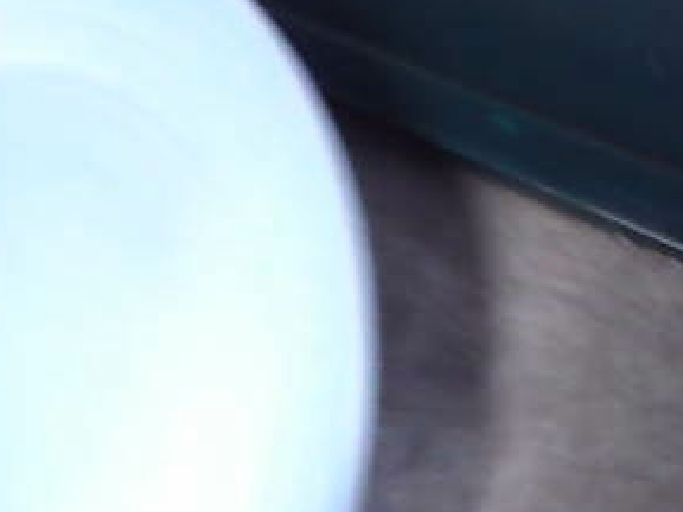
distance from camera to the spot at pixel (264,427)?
That's 7.6 in.
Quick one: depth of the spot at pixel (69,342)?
8.4 in, roughly.
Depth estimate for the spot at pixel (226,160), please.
Close to 8.2 in.
